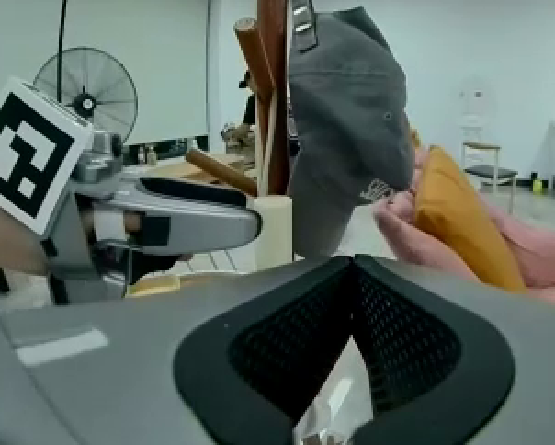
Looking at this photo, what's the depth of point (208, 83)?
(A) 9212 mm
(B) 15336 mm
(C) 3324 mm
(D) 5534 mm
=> (C)
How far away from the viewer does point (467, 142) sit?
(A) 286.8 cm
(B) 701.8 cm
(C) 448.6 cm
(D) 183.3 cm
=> (D)
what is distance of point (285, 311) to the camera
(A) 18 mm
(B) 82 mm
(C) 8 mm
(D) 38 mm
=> (B)
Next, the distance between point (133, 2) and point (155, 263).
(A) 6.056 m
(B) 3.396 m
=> (B)
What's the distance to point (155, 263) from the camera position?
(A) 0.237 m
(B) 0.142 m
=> (A)
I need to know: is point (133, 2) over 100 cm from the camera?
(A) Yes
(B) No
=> (A)
